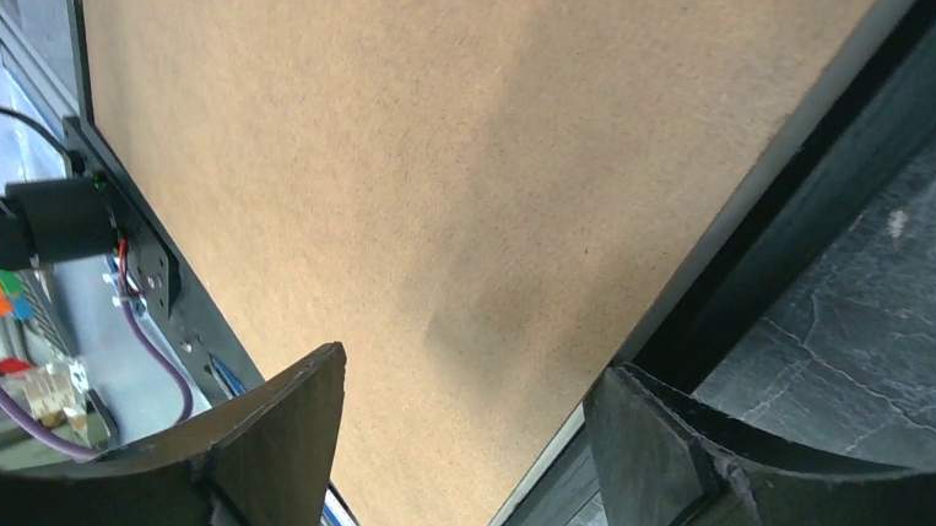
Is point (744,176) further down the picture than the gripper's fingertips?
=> No.
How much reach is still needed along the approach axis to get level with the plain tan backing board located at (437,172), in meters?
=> Approx. 0.054 meters.
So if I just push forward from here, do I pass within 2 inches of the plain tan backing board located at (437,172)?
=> Yes.
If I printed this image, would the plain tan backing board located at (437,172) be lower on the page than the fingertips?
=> No.
